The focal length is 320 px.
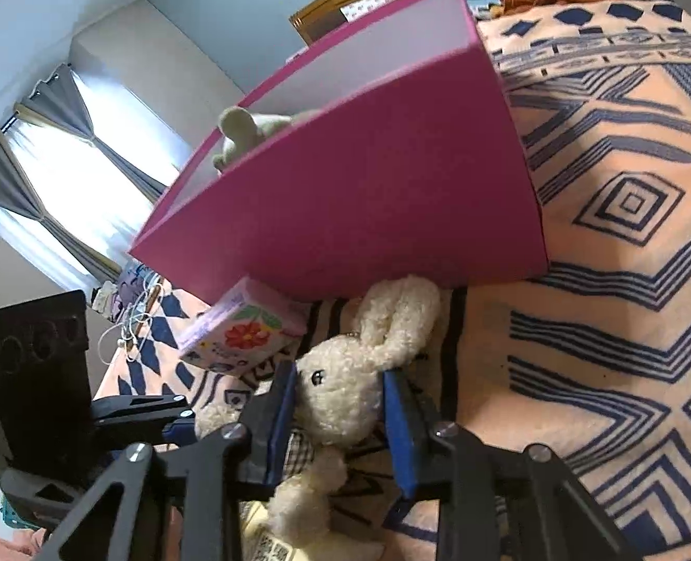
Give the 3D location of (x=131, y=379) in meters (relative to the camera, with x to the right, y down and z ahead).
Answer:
(-0.293, 0.134, 0.353)

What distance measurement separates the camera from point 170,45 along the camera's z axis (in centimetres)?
189.6

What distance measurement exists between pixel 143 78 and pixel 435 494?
9.466ft

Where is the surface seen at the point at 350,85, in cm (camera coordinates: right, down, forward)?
(0.6, -20.4, 29.0)

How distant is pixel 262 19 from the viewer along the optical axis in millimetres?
1778

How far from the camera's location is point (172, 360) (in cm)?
29.4

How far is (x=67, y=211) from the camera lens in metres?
1.678

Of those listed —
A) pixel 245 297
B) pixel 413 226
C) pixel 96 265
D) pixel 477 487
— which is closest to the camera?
pixel 477 487

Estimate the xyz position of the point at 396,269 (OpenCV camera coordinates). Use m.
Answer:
(0.024, -0.005, 0.151)

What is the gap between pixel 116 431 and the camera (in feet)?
0.369

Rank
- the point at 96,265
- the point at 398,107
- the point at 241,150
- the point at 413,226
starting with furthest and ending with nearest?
the point at 96,265 → the point at 241,150 → the point at 413,226 → the point at 398,107

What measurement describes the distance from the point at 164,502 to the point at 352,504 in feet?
0.291

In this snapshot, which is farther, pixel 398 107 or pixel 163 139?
pixel 163 139

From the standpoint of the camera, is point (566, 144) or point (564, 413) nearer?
point (564, 413)

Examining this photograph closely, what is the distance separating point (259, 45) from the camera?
6.591ft

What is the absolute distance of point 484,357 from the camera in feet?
0.403

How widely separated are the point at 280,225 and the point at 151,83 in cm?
274.7

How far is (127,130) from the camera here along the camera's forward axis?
1952 millimetres

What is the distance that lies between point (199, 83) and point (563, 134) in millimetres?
2919

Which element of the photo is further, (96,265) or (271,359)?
(96,265)

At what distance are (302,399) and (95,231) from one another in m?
2.616

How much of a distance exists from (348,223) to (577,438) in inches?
4.72

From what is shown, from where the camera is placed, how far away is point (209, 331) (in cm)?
17.1
